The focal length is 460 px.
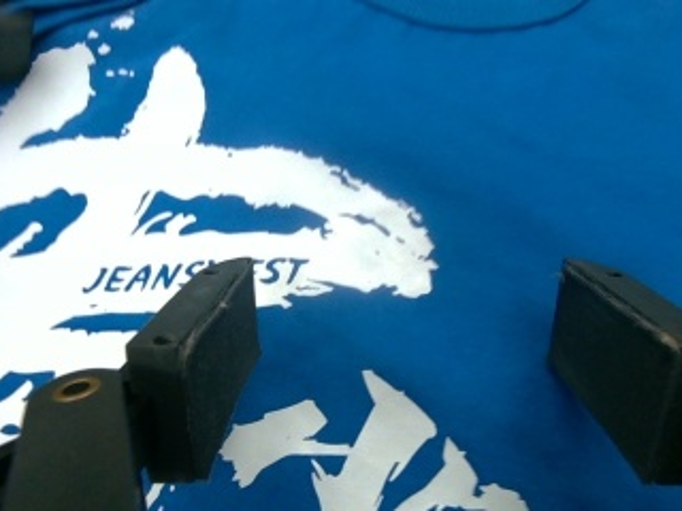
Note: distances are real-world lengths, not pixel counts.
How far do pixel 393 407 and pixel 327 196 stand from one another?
0.194ft

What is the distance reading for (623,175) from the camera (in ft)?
0.41

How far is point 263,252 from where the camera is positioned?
123mm

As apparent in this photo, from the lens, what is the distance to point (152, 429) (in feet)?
0.21

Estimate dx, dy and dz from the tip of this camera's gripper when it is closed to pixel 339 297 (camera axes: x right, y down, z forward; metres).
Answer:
(-0.014, 0.004, 0.003)

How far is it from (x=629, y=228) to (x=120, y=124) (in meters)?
0.15

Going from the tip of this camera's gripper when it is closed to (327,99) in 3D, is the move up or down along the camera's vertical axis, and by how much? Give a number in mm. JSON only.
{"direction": "up", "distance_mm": 55}

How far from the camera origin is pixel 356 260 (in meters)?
0.12

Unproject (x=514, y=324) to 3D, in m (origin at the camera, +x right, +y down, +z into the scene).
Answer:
(0.041, 0.016, 0.108)

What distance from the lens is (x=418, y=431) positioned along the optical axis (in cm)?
10.0

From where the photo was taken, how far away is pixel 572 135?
0.13m

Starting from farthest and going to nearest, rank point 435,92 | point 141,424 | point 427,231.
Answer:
1. point 435,92
2. point 427,231
3. point 141,424

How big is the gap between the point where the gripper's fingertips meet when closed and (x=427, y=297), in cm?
0.8

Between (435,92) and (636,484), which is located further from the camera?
(435,92)

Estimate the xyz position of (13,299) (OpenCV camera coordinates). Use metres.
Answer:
(-0.085, 0.011, 0.124)

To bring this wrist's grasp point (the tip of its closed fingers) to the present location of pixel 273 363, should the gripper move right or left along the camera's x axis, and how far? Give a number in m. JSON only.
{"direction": "left", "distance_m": 0.028}

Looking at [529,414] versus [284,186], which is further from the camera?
[284,186]

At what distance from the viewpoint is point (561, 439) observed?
96 mm

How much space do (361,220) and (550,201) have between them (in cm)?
5.1

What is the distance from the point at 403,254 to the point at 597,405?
58 mm

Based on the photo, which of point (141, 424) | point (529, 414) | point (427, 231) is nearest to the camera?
point (141, 424)

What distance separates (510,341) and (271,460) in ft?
0.20

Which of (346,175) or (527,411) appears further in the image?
(346,175)

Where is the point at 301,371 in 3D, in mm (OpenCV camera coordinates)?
(-9, 26, 104)

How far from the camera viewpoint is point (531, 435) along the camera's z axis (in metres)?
0.10

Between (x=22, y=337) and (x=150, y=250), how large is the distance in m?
0.04

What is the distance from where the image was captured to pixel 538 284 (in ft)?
0.37
